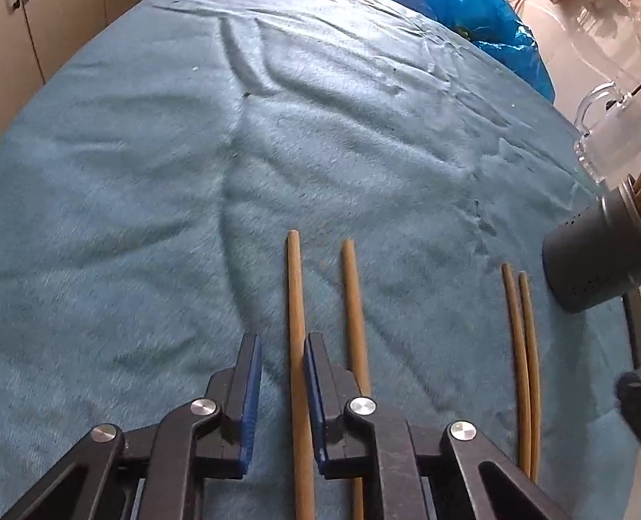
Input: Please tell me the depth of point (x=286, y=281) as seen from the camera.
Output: About 14.2 centimetres.
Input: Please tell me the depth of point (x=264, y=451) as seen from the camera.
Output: About 11.2 centimetres.
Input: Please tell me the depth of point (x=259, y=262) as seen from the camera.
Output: About 14.1 centimetres.
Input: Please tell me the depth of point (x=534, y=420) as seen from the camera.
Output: About 15.9 centimetres.
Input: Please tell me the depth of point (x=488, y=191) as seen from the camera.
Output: About 22.5 centimetres.
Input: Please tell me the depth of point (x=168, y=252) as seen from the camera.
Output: About 12.8 centimetres.
